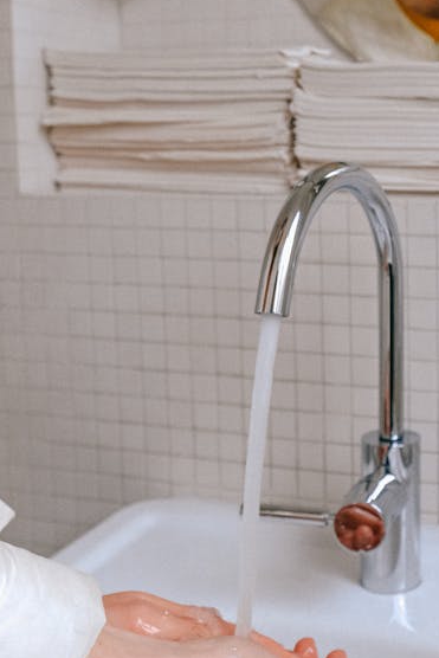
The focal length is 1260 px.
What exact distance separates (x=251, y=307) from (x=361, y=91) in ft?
0.77

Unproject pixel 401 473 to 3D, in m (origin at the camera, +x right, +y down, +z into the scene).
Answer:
(0.15, 0.12, 1.06)

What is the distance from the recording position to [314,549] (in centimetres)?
120

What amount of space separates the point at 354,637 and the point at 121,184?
55 cm

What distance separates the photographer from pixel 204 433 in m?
1.30

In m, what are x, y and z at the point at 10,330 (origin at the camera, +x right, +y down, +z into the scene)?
(-0.23, 0.00, 1.37)

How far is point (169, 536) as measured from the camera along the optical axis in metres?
1.25

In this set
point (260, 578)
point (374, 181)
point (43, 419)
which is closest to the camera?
point (374, 181)

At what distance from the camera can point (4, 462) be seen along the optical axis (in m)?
1.40

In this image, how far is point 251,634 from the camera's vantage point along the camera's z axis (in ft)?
2.83

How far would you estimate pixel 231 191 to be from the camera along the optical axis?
1.26 m

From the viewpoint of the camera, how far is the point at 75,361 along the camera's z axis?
1.35m

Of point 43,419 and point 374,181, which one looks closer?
point 374,181

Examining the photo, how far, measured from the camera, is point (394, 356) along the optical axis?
1.06 metres

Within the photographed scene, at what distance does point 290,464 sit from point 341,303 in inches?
6.8

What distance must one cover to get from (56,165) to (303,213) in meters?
0.57

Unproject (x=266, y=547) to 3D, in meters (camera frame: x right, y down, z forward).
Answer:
(0.05, 0.21, 1.22)

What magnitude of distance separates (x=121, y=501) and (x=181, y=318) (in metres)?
0.21

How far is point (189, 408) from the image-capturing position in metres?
1.30

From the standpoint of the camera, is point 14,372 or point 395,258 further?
point 14,372

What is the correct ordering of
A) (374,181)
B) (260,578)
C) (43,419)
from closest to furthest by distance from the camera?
(374,181), (260,578), (43,419)

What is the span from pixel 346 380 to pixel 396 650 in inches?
11.6
